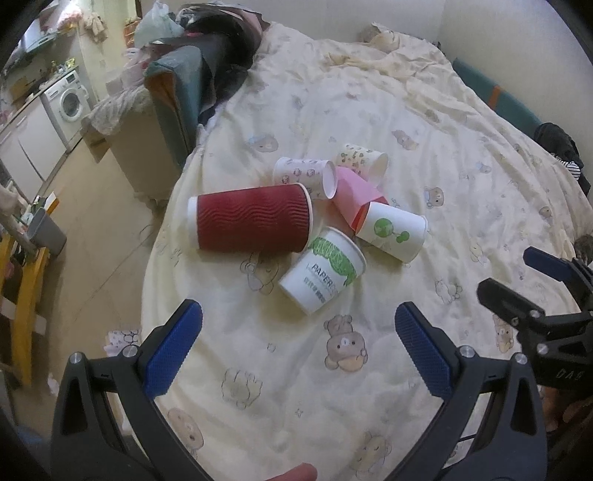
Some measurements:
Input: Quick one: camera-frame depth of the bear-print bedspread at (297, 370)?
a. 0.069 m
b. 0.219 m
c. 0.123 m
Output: b
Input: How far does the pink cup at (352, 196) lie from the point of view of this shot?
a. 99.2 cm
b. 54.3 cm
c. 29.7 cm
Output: c
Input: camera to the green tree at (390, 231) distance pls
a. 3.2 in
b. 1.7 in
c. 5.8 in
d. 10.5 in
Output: d
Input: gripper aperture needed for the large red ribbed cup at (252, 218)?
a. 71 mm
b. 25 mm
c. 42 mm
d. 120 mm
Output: a
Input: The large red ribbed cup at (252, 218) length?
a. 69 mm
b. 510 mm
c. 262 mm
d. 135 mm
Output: d
